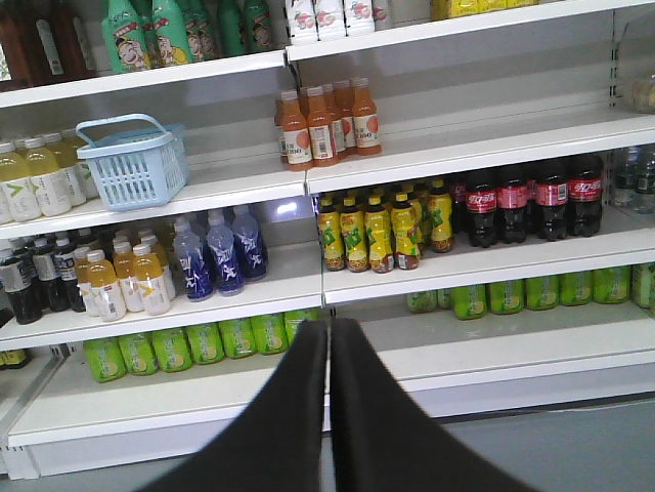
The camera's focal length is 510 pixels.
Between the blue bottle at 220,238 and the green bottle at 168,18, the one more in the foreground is the green bottle.
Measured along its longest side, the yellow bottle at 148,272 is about 18.9 cm.
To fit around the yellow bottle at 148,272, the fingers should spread 6.0 cm.
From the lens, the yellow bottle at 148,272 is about 127.7 cm away.
